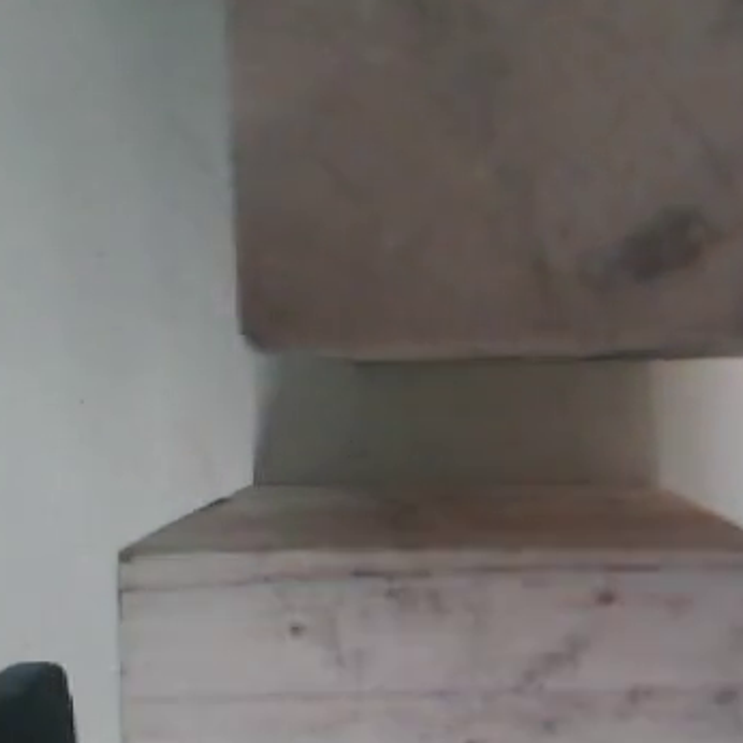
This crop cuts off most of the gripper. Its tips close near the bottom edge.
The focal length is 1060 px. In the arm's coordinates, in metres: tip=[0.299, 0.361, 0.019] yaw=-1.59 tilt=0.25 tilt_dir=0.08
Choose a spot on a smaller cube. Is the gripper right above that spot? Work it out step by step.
Smaller cube: at (447, 707)
Spot straight below the gripper: (479, 735)
Error right in the picture ≈ -0.003 m
Error up in the picture ≈ 0.014 m
Picture right, in the arm's axes = (cos(yaw), sin(yaw)) = (cos(-1.59), sin(-1.59)) = (-0.019, -1.000)
Picture up, in the arm's axes = (-sin(yaw), cos(yaw)) = (1.000, -0.019)
Move = error right × picture right + error up × picture up = -0.003 × (-0.019, -1.000) + 0.014 × (1.000, -0.019) = (0.014, 0.003) m
Goal = tip + move = (0.299, 0.361) + (0.014, 0.003) = (0.313, 0.364) m
Length of the move = √(0.014² + 0.003²) = 0.014 m
Lined up (within 0.02 m)? 0.014 < 0.02, so yes
